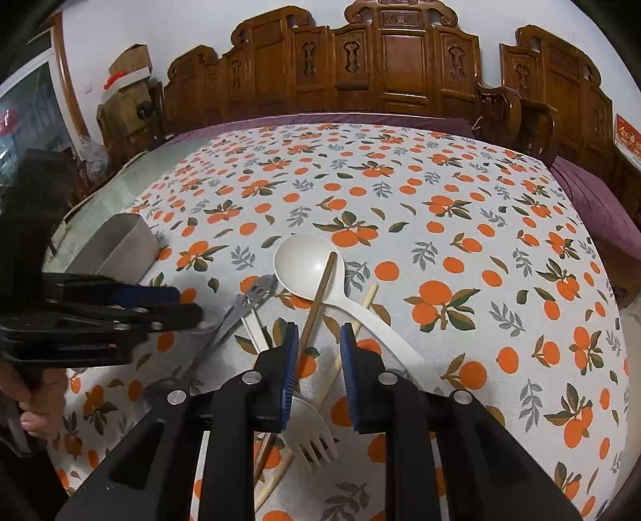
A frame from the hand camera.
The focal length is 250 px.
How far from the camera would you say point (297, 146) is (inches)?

16.6 inches

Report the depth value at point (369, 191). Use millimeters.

285 millimeters

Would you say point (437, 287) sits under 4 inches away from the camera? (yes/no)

no

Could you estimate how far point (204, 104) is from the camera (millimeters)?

1250 millimeters

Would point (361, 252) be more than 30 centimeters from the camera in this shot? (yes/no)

no

